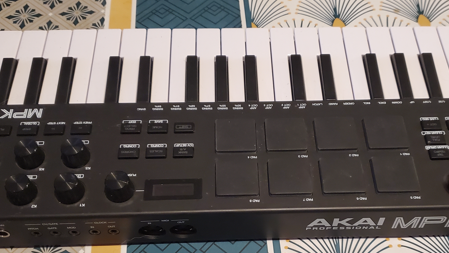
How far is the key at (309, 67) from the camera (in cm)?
42.1
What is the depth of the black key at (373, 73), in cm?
41.0
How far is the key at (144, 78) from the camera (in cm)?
40.1
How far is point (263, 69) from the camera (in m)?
0.413
